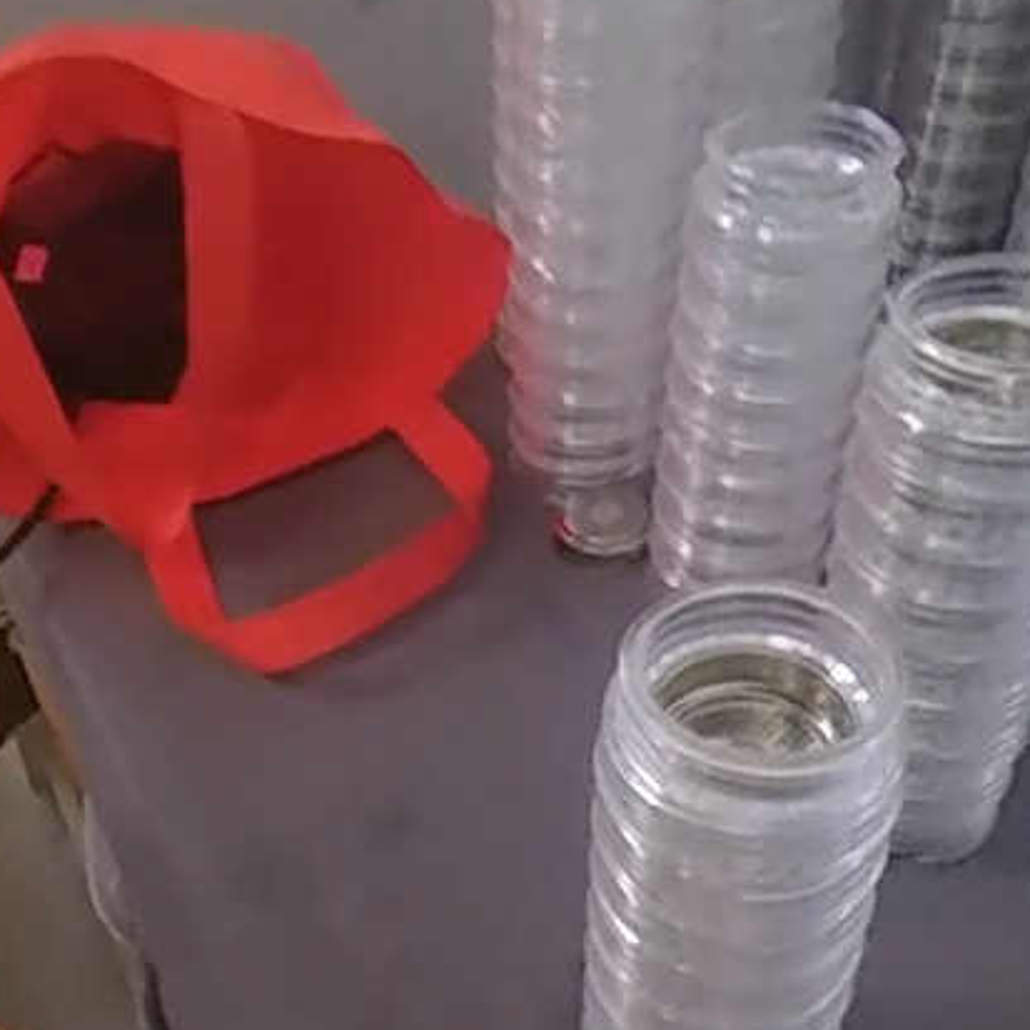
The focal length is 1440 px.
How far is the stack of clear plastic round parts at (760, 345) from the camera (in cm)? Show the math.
Edges: (808, 107), (750, 579)
Real size ≈ 16.9 cm
Size in pixels = sqrt((808 - 750)^2 + (579 - 107)^2) = 476 px
Depth = focal length * real size / size in pixels = 1440 * 16.9 / 476 = 51.1 cm
